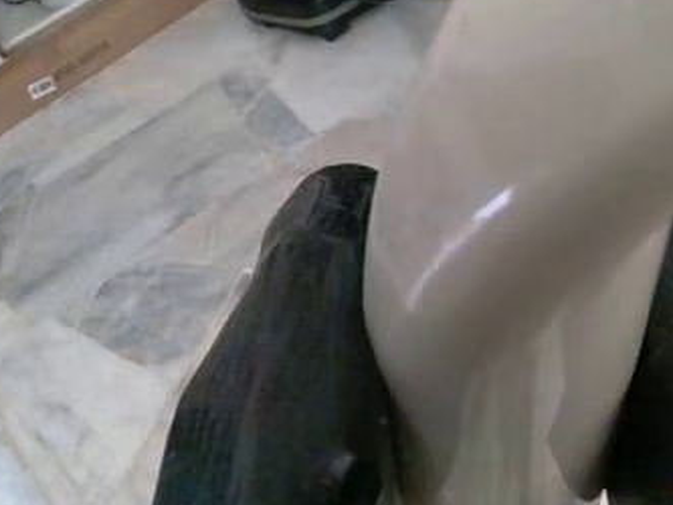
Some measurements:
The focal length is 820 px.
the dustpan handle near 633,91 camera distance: 7 cm
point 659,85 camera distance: 7 cm
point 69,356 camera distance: 117 cm
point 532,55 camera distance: 8 cm
